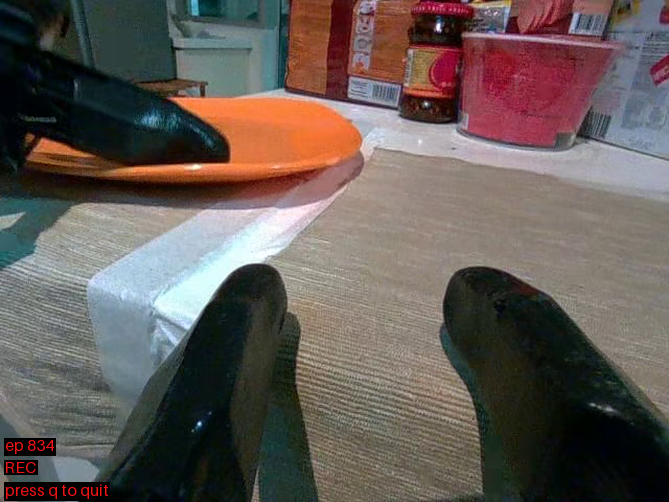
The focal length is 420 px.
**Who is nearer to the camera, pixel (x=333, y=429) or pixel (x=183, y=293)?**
pixel (x=333, y=429)

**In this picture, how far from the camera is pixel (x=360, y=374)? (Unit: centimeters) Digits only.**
10.2

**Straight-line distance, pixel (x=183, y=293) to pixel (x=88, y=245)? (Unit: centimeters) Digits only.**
4.8

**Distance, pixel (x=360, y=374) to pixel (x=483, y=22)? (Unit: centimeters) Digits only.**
43.8

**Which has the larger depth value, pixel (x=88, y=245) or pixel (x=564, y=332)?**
pixel (x=88, y=245)

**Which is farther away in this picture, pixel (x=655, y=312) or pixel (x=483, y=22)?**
pixel (x=483, y=22)

